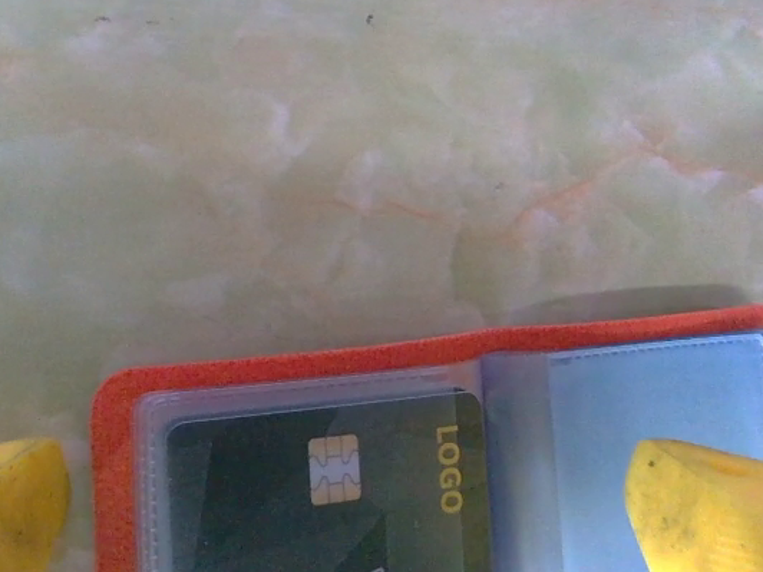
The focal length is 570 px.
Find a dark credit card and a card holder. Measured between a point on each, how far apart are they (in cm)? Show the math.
Dark credit card: at (349, 501), depth ≈ 9.5 cm
Card holder: at (570, 413), depth ≈ 11.0 cm
Offset in the image plane ≈ 4.5 cm
Depth offset = 11.0 − 9.5 = 1.5 cm
Distance = √(offset in the image plane² + depth offset²) = √(4.5² + 1.5²) = 4.7 cm
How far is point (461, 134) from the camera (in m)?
0.118
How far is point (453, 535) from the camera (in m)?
0.099
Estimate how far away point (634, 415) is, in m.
0.113
